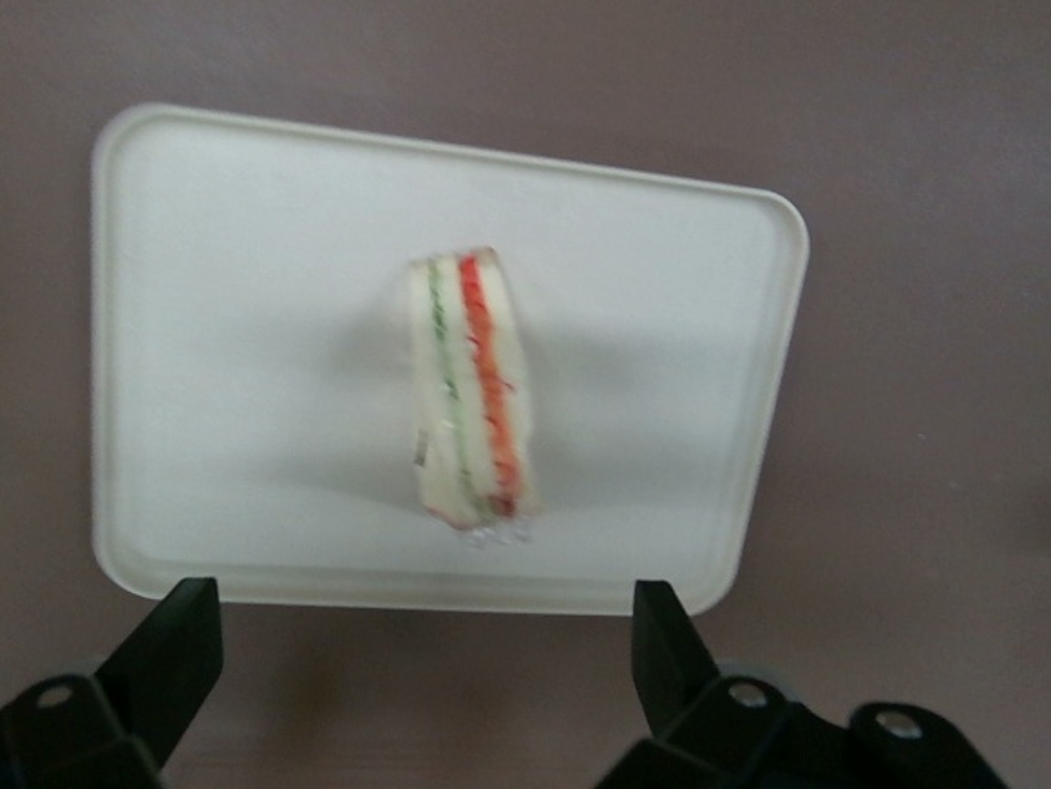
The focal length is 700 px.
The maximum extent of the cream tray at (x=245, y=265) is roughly 38.9 centimeters.
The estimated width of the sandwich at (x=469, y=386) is 6.4 centimeters.
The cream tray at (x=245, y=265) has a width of 27.0 centimeters.
